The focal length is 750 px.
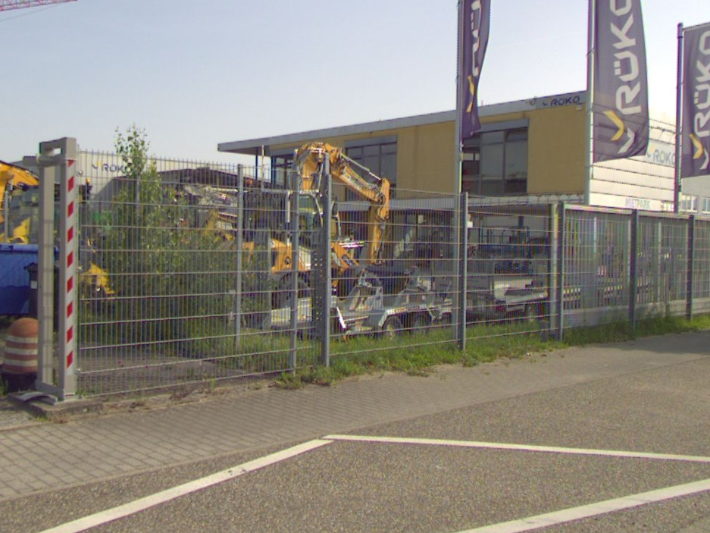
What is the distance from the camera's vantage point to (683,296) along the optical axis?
52.6 feet

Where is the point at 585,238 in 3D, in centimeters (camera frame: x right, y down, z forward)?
(365, -44, 1293)

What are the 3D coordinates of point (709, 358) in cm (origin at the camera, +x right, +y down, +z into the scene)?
(459, 117, 1084)

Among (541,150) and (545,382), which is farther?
(541,150)

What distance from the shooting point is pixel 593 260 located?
13.3m

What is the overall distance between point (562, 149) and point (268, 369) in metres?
29.0

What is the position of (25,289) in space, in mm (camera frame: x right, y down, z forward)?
(-5349, 364, 11557)

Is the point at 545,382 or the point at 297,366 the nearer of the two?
the point at 297,366

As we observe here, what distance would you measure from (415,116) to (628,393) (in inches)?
1298

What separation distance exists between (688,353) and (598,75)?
5.25 meters

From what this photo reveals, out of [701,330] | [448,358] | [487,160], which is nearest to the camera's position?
[448,358]

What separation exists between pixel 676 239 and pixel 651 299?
1.52 metres

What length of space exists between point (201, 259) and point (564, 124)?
27.6m

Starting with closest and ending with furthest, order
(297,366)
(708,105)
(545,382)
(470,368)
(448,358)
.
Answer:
(297,366), (545,382), (470,368), (448,358), (708,105)

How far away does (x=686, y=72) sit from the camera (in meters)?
17.1

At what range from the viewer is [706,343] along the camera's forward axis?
12594 mm

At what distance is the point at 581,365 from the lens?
385 inches

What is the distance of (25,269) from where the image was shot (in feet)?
37.8

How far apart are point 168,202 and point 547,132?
27.0m

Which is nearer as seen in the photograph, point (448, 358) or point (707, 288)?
point (448, 358)

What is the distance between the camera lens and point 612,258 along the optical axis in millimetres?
13728

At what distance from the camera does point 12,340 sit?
252 inches

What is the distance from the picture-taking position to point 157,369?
8025mm
